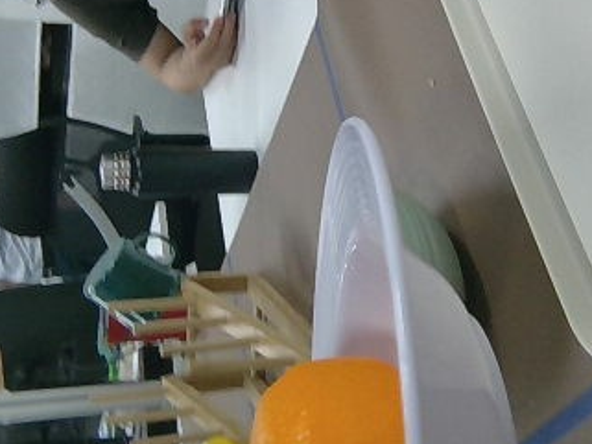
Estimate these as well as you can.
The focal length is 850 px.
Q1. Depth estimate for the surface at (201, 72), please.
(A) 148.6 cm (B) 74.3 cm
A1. A

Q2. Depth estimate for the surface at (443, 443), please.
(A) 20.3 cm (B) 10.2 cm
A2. A

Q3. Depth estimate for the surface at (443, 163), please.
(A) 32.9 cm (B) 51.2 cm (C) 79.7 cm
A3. B

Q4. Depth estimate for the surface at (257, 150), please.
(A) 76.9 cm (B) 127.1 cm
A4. B

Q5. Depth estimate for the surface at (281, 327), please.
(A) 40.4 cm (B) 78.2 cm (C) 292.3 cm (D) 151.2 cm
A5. B

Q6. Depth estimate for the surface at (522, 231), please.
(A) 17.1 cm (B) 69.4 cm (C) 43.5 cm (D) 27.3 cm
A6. C

